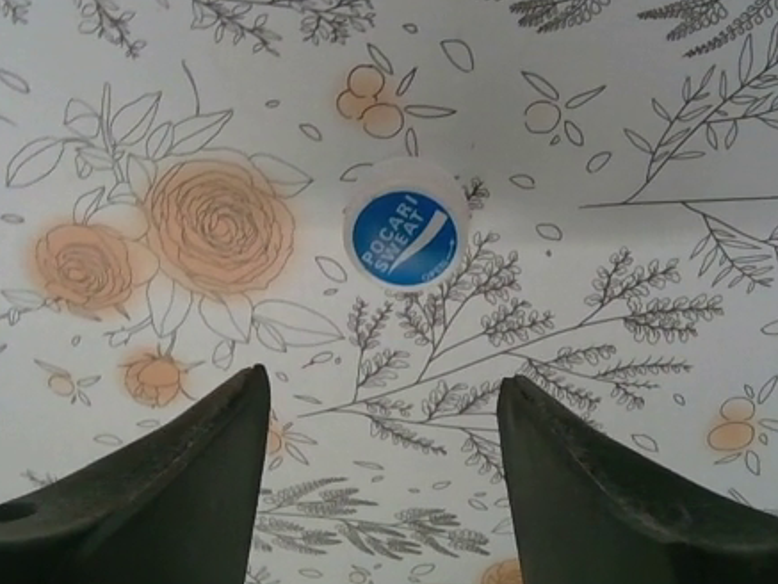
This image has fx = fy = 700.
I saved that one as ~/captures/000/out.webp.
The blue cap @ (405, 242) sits 16.3 cm from the camera.
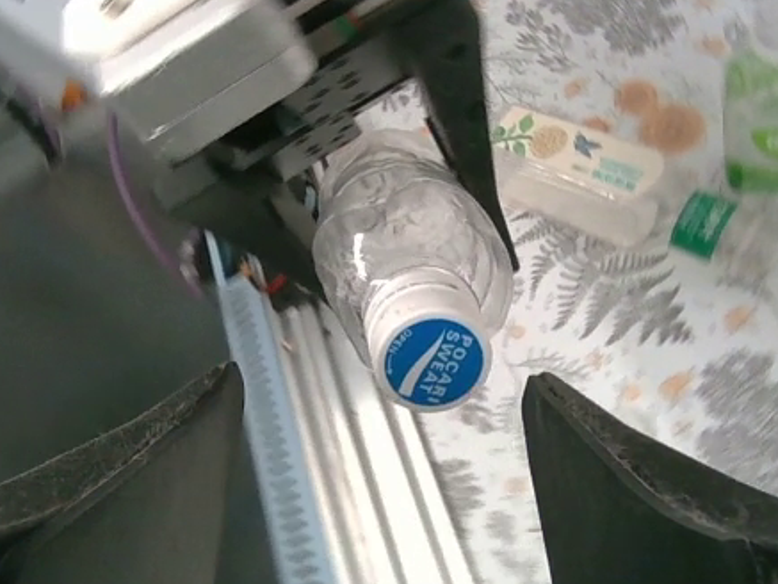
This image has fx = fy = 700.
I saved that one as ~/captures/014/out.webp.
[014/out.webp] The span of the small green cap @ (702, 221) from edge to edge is 2.7 cm.
